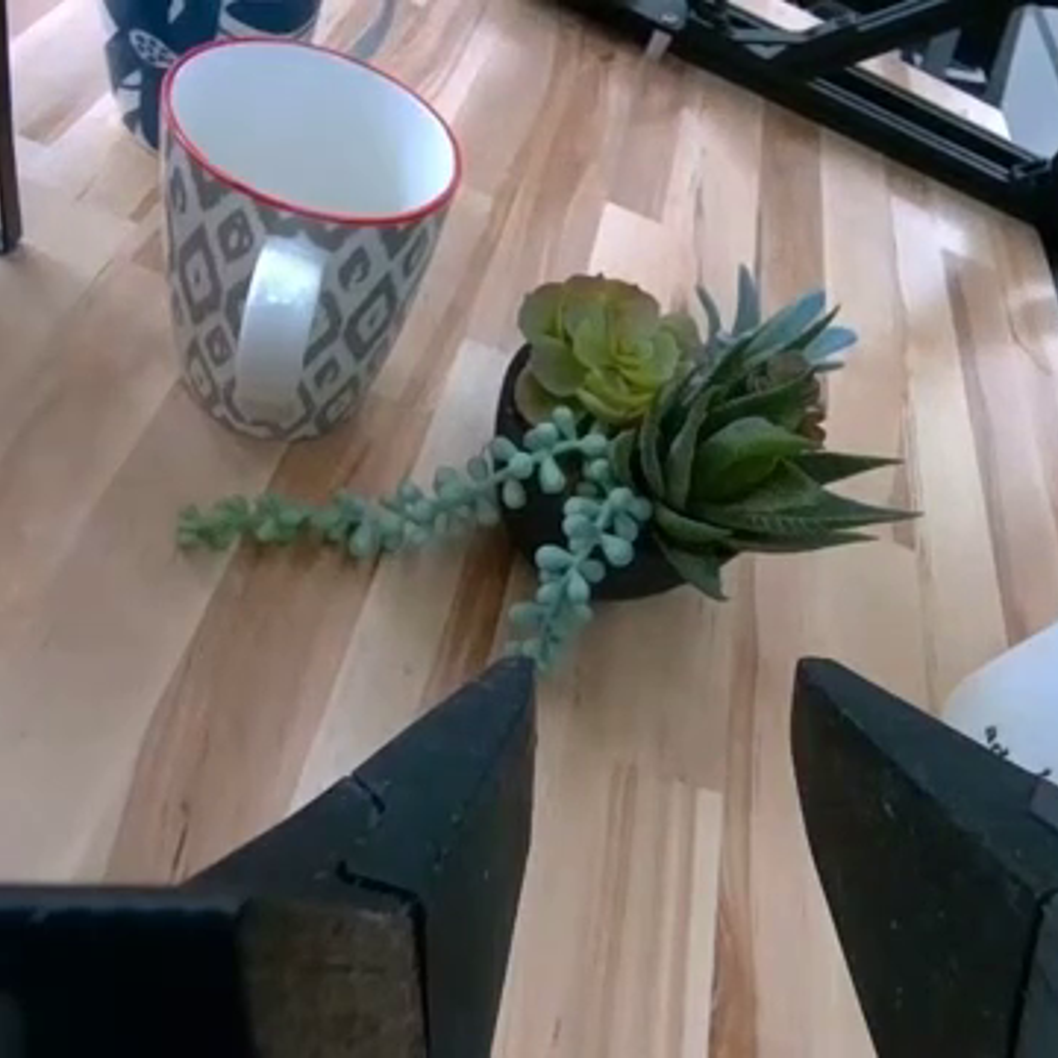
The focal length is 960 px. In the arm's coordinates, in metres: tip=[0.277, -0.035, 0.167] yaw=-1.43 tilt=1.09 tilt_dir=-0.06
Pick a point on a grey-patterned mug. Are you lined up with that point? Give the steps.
Grey-patterned mug: pixel (307, 174)
Where the gripper would land, going straight down: (380, 1045)
Gap right in the picture ~ -0.075 m
Gap up in the picture ~ 0.235 m
Picture right, in the arm's axes = (cos(yaw), sin(yaw)) = (cos(-1.43), sin(-1.43)) = (0.140, -0.990)
Picture up, in the arm's axes = (-sin(yaw), cos(yaw)) = (0.990, 0.140)
Move = gap right * picture right + gap up * picture up = -0.075 * (0.140, -0.990) + 0.235 * (0.990, 0.140) = (0.222, 0.107) m
Target = tip + move = (0.277, -0.035) + (0.222, 0.107) = (0.499, 0.072) m
Distance to move = sqrt(0.222**2 + 0.107**2) = 0.246 m
Lined up (within 0.02 m)? 0.246 >= 0.02, so no
